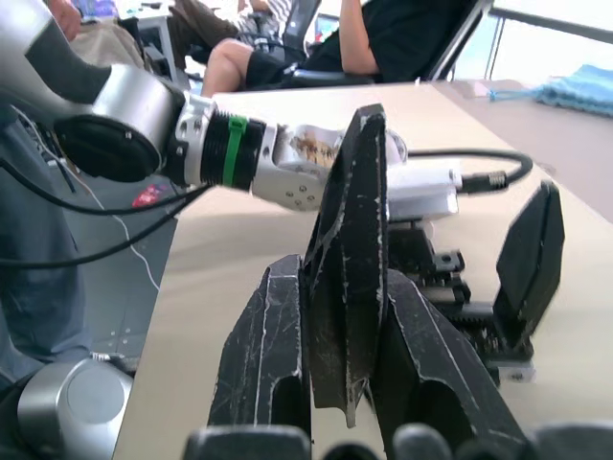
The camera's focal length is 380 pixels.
Give the depth of the spot at pixel (54,338) relative to the camera. (in mm) Roughly is fine. Reply in plain English. 881 mm from the camera.
Give the depth of the spot at pixel (114,71) relative to the camera. (in mm) Roughly is fine. Reply in plain English. 256 mm from the camera.
Give the depth of the spot at pixel (449,55) relative to the camera. (in mm) Roughly is fine. Reply in plain English. 1085 mm from the camera.
